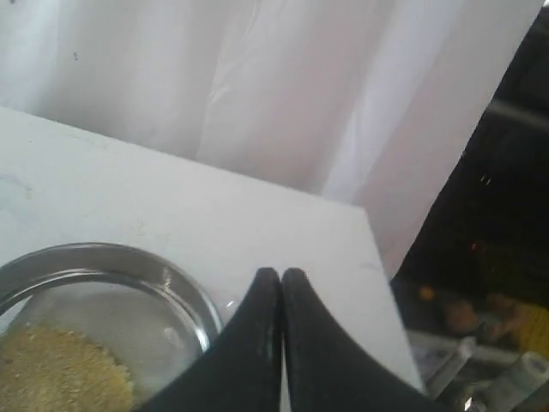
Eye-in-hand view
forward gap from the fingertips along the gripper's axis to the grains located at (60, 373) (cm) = 16
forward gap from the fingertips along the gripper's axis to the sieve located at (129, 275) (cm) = 28
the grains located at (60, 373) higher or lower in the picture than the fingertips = lower
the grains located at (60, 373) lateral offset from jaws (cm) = left: 17
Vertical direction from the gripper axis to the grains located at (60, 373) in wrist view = down
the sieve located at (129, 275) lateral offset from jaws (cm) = left: 15
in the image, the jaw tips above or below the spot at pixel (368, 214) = below
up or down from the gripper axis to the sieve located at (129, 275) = down
